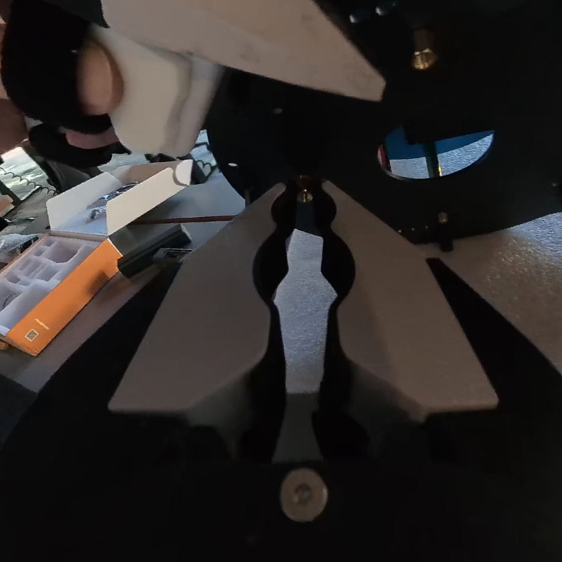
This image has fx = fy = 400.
**For the log: distance between the spot at pixel [150, 198] and the spot at pixel [416, 115]? Report lengths in cm.**
107.8

**For the log: distance between the spot at pixel [260, 410] and the spot at pixel [13, 442]? Report lengths in cm.**
3.9

**For the log: distance between the spot at pixel [36, 192] and the spot at pixel [79, 160]? Report lengths in cm.**
504.2

**Estimate depth: the spot at pixel [13, 442]. Report lengths in cm.**
6.8

**Looking at this photo, would you say the spot at pixel [416, 115] is nearer to the camera than the spot at pixel [260, 410]? (yes/no)**
No

**Please determine whether the spot at pixel [79, 160] is closer to the camera than the spot at pixel [150, 198]. (yes/no)**
Yes

